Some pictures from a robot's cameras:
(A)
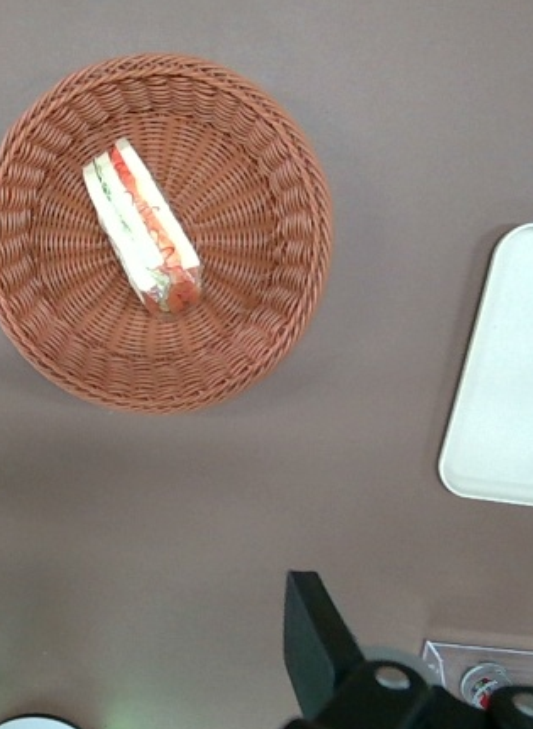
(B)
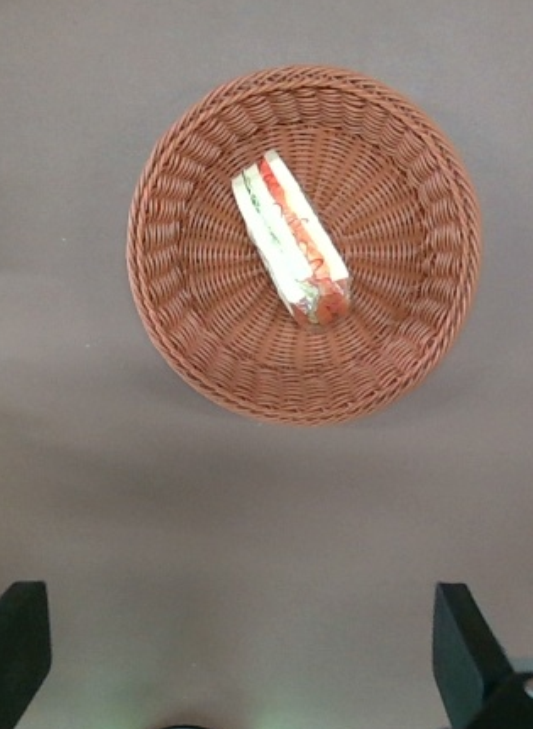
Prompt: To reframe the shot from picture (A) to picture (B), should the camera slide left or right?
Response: left

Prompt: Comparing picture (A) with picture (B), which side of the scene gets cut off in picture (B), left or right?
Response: right

